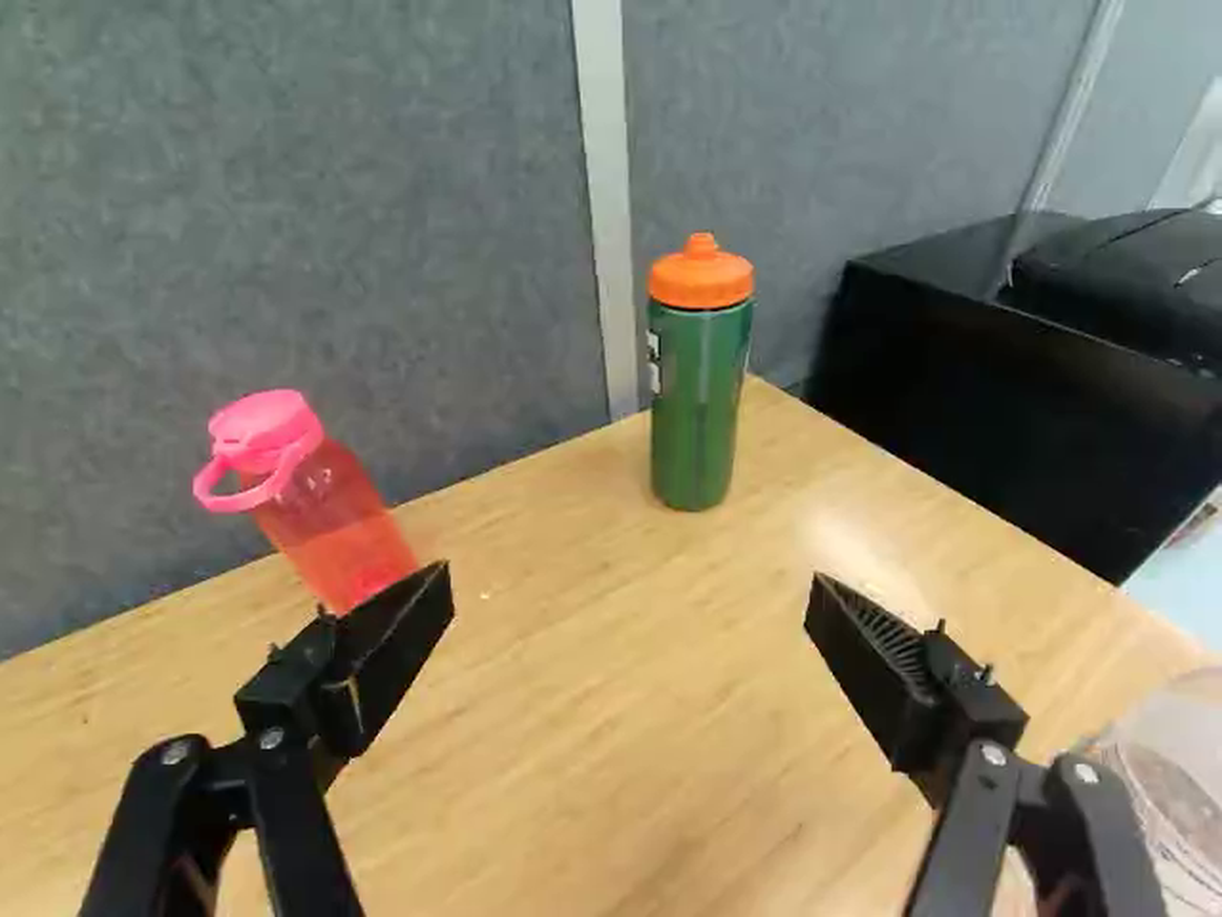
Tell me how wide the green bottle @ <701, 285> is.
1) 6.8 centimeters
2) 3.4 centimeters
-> 1
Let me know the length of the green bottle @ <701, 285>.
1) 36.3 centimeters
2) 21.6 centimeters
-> 2
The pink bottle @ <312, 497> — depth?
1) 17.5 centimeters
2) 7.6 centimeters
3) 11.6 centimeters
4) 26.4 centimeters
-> 4
